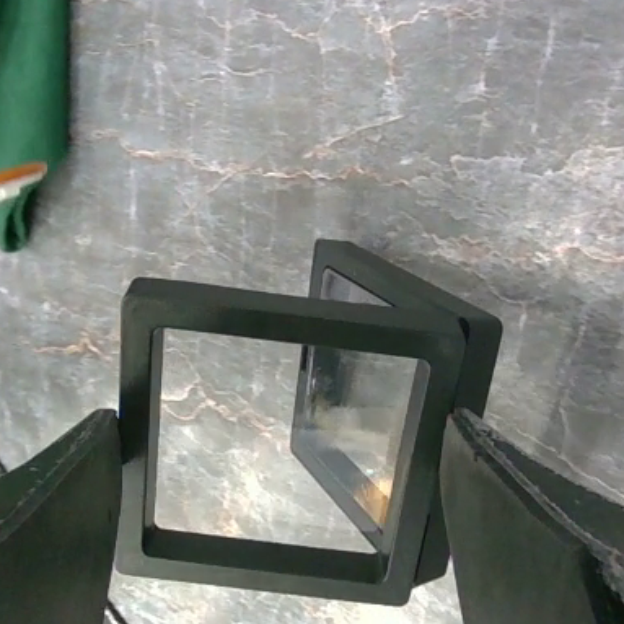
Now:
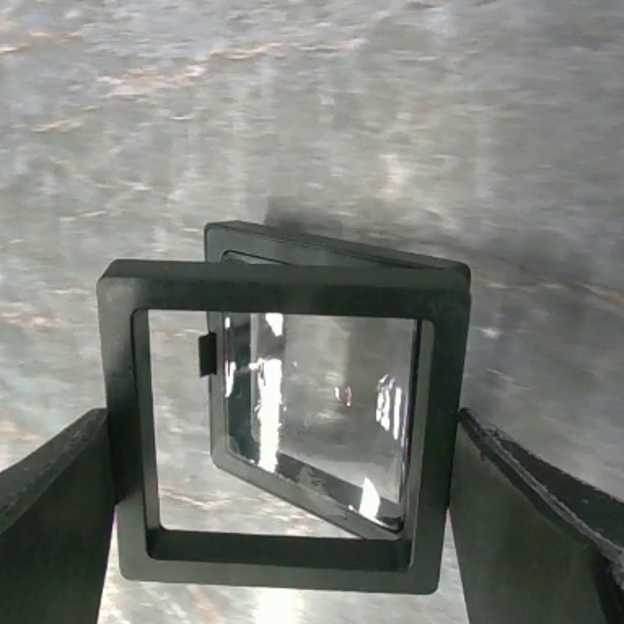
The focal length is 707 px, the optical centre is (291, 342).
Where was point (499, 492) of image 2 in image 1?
on the gripper
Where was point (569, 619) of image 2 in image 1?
on the gripper
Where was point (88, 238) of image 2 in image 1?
hidden
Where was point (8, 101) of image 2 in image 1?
[312, 227]
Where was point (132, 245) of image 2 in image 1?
hidden
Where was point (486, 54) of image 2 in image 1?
out of view
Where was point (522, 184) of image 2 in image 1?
out of view
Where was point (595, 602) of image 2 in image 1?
on the gripper
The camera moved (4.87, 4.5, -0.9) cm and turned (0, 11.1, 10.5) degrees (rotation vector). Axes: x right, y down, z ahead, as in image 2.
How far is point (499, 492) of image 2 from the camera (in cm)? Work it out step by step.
Same point in image 1: it moves with the camera, so can't triangulate
Estimated depth ≈ 10.6 cm
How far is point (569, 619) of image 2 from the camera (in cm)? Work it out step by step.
Same point in image 1: it moves with the camera, so can't triangulate
Estimated depth ≈ 8.0 cm
